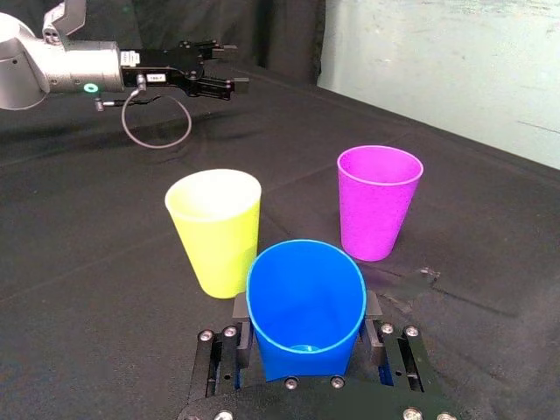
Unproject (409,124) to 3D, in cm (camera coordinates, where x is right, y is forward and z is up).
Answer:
(19.7, 53.6, 14.2)

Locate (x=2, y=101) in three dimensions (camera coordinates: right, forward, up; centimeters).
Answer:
(-31.0, 37.7, 12.5)

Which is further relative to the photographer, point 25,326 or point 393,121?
point 393,121

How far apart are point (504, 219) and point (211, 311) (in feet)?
0.960

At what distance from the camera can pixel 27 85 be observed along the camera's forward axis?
1.235 ft

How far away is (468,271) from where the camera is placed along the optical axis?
0.282 meters

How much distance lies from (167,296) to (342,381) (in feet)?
0.593

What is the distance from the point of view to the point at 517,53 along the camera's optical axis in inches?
24.78

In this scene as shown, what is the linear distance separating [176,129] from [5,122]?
0.967 feet

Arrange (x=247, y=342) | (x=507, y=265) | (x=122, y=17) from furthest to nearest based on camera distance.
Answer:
1. (x=122, y=17)
2. (x=507, y=265)
3. (x=247, y=342)

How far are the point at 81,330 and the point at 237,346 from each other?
151 millimetres

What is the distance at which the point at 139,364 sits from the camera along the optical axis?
0.719ft

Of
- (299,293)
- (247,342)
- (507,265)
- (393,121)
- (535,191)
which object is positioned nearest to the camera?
(247,342)

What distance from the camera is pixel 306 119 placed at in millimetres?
561

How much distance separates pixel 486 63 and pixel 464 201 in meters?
0.476

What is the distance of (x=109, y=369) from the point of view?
0.217 meters

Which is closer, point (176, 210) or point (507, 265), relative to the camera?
point (176, 210)

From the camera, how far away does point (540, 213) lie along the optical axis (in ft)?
1.133

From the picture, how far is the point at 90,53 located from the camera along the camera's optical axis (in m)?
0.379

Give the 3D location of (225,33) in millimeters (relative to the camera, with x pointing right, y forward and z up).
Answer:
(-145, 854, 454)

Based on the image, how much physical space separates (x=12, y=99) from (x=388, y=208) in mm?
415

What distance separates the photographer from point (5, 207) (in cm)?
36.5

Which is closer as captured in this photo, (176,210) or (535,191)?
(176,210)
